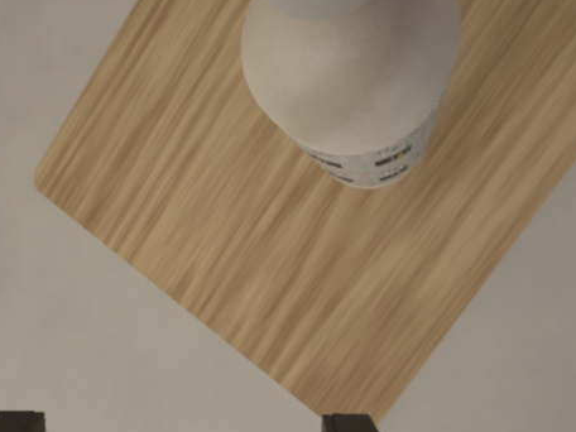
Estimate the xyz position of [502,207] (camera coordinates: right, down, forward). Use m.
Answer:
(0.109, -0.004, 0.272)

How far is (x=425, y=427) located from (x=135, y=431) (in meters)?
0.171

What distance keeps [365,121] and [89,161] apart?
9.30 inches

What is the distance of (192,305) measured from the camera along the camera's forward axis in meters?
0.304

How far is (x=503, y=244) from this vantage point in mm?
271

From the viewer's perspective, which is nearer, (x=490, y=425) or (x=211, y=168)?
(x=490, y=425)

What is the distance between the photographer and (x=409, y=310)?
0.279m

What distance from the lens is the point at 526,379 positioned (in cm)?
26.9

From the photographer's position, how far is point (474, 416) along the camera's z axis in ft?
0.895

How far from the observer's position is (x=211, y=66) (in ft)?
1.010

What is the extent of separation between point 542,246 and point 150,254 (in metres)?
0.217

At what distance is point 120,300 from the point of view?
1.037 feet

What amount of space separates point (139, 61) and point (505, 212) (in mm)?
232

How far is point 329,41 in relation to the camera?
11.4 centimetres

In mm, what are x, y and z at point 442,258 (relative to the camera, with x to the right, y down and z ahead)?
(81, 22, 277)

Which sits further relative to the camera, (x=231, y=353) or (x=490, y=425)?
(x=231, y=353)

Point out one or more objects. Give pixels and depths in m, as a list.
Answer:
- bottle [353, 71]: 0.123 m
